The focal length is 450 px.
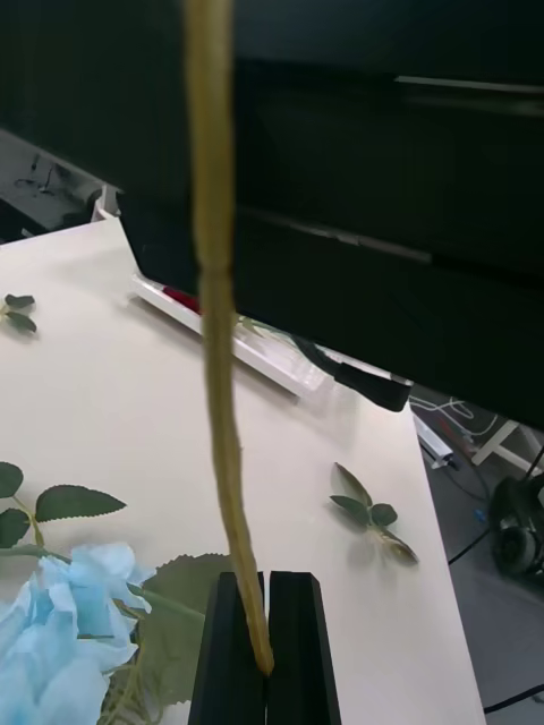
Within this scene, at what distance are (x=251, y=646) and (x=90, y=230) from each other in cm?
85.4

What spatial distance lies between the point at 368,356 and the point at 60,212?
2608 mm

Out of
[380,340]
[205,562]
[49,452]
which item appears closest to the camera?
[380,340]

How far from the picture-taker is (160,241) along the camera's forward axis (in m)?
0.092

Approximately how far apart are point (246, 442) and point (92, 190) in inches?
86.28

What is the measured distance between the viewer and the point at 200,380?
60.0 cm

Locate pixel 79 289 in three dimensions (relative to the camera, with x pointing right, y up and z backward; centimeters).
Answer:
(-27.2, 10.6, -63.6)

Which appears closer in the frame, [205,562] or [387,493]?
[205,562]

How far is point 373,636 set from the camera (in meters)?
0.404

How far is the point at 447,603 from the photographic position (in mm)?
485

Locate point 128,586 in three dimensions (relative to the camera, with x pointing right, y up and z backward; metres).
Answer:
(-0.089, -0.142, -0.281)

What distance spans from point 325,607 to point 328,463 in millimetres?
208

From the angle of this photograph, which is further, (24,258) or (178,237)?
(24,258)

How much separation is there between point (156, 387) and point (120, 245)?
410mm

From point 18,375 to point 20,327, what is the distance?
85mm

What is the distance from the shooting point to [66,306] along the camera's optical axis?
0.585 metres

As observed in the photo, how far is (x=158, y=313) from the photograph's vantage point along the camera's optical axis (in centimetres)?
69.0

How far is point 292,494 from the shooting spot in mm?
506

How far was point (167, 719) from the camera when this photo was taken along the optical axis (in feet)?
0.907

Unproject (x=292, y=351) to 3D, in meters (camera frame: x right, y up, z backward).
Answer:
(0.043, 0.020, -0.809)

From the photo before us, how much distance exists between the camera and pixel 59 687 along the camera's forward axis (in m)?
0.195

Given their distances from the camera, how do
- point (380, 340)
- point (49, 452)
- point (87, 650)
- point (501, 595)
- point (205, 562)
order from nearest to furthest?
point (380, 340) → point (87, 650) → point (205, 562) → point (49, 452) → point (501, 595)
